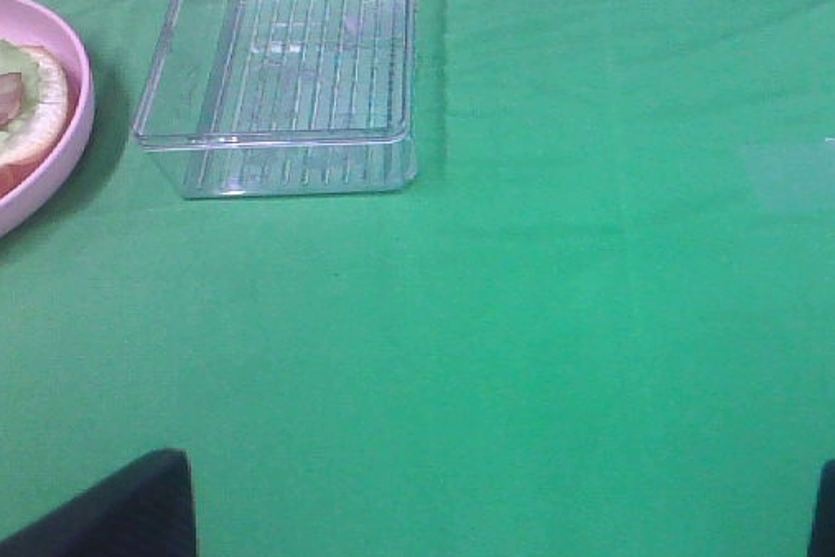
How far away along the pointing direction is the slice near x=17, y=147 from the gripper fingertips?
The slice near x=17, y=147: 32.7 centimetres.
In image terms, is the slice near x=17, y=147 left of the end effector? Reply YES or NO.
YES
